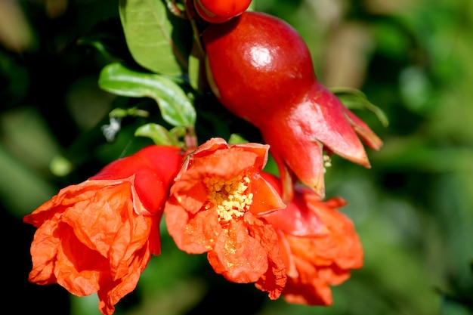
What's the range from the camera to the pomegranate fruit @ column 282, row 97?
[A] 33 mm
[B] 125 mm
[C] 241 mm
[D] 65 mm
C
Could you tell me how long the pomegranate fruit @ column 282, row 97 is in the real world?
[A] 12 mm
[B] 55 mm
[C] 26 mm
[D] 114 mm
B
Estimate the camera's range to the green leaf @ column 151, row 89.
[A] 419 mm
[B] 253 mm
B
